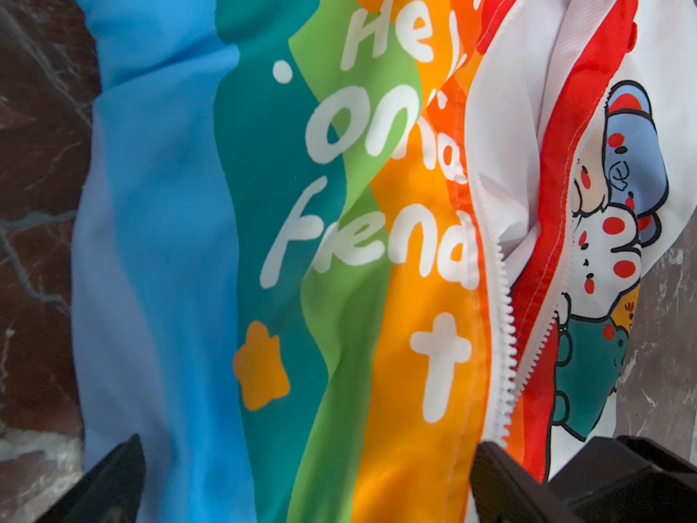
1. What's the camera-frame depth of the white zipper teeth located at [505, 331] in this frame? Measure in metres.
0.14 metres
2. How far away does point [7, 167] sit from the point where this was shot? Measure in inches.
3 inches
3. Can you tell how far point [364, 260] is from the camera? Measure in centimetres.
12 centimetres
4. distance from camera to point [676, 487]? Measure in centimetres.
15 centimetres
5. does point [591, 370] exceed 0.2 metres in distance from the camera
yep
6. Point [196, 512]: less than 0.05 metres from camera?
nope
